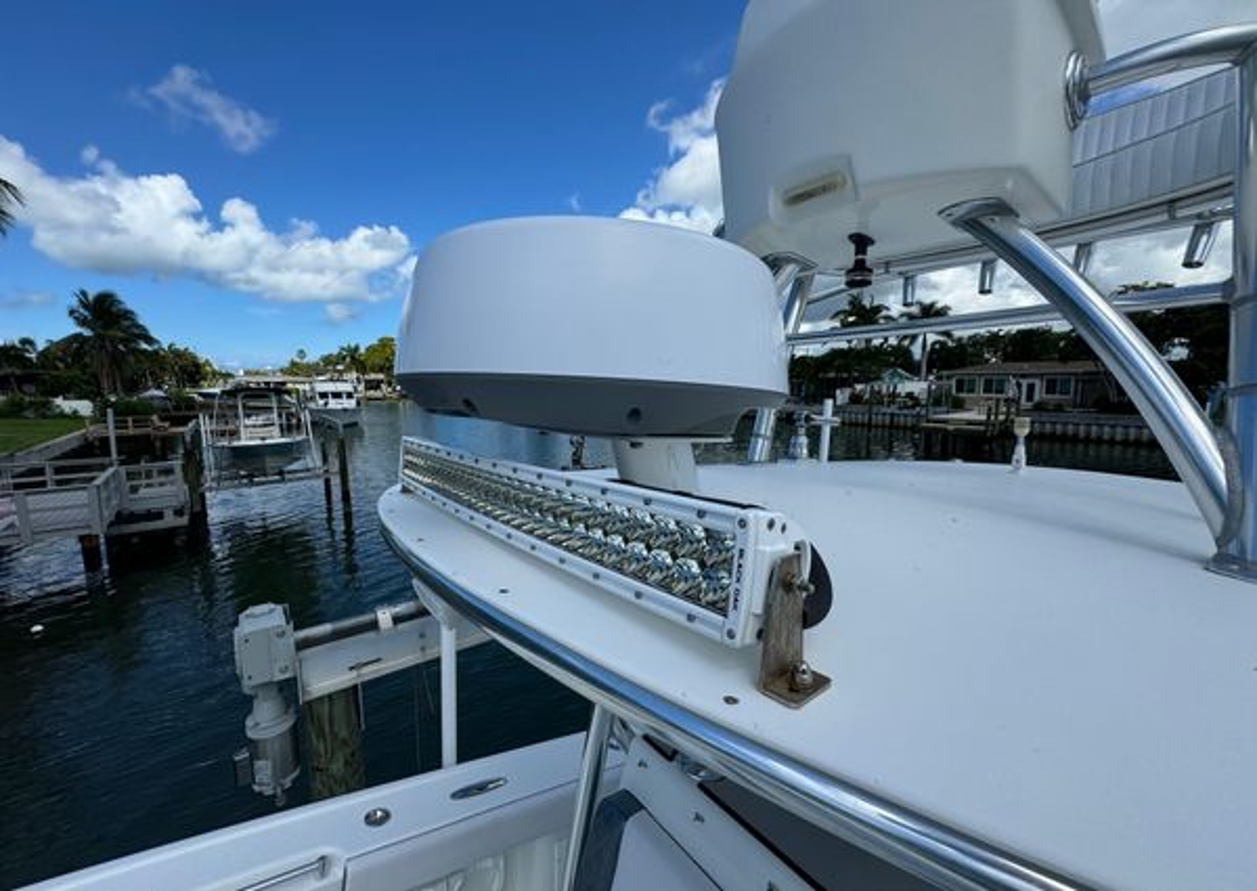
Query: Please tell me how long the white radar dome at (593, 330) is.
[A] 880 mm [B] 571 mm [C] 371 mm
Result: [B]
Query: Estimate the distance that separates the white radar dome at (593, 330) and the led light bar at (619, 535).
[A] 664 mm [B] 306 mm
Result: [B]
